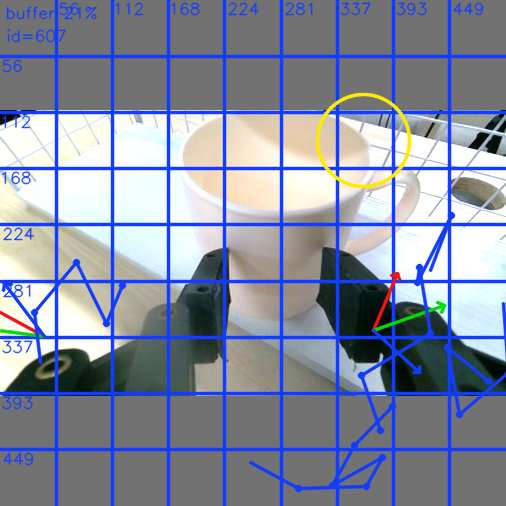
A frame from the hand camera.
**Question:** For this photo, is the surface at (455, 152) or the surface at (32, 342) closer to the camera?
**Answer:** Looks like the surface at (32, 342).

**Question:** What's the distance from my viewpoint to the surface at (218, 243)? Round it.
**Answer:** It's roughly 4 inches from the lens.

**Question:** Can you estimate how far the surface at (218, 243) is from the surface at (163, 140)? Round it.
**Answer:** About 10 inches, straight-line.

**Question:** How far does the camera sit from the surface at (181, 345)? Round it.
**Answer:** 2 inches or so.

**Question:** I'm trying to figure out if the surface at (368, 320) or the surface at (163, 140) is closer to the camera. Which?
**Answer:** It's the surface at (368, 320).

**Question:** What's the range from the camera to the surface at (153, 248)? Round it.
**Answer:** Estimated at 8 inches.

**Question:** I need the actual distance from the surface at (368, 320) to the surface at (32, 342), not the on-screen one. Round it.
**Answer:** It's about 8 inches.

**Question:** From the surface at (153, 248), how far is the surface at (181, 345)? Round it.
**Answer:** About 6 inches, straight-line.

